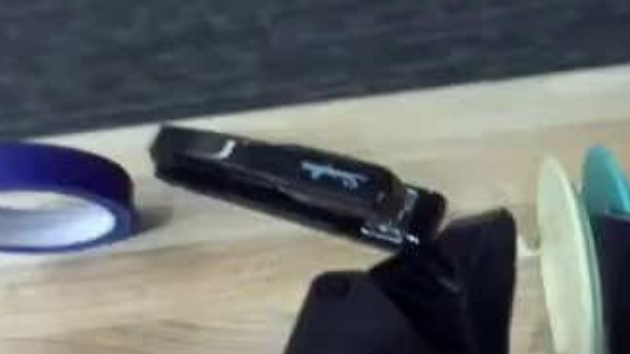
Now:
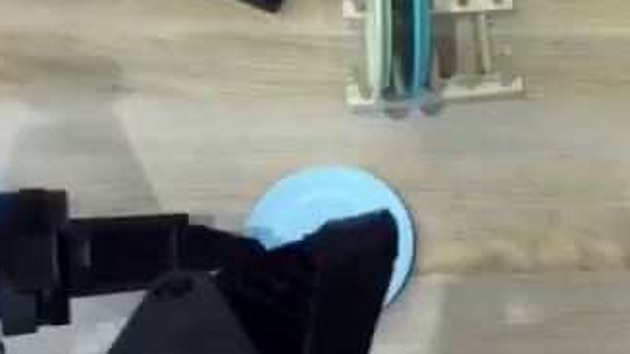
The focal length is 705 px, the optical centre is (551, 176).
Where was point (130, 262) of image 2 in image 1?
out of view
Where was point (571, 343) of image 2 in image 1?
out of view
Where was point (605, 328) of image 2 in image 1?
out of view
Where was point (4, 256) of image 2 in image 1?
out of view
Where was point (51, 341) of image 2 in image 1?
out of view
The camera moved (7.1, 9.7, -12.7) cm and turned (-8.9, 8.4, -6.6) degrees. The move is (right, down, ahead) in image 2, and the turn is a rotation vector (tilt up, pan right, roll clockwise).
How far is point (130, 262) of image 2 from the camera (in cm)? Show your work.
In image 1: out of view, so can't triangulate
Depth ≈ 34.7 cm
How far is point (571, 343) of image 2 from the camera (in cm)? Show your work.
In image 1: out of view, so can't triangulate
Depth ≈ 49.1 cm
